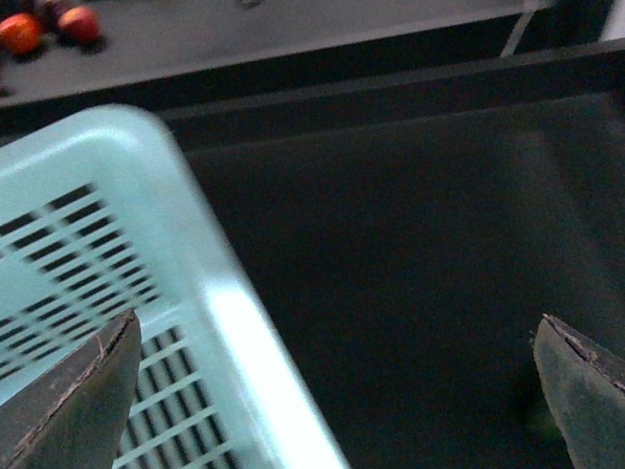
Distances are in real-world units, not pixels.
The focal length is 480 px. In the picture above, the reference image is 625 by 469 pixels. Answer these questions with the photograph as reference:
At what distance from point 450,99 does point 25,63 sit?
2.922ft

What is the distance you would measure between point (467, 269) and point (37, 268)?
44.3cm

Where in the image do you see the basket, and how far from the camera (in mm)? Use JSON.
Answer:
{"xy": [93, 170], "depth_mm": 240}

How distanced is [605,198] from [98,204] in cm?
57.6

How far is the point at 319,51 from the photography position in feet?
2.419

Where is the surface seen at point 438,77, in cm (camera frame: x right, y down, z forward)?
(17.5, -21.7, 66.4)

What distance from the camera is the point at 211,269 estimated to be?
0.184 m

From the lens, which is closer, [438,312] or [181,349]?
[181,349]

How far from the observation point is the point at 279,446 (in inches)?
5.85

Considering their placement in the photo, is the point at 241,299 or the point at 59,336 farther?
the point at 59,336

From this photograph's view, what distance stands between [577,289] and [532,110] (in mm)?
293

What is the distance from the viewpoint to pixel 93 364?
0.079 metres

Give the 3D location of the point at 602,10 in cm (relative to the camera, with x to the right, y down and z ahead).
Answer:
(38.9, -30.1, 64.2)

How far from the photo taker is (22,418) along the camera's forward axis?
6.7 cm

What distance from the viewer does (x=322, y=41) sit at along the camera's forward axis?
74.6cm

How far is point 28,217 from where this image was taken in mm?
249

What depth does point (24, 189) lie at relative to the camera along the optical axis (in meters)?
0.230

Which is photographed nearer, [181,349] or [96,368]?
[96,368]
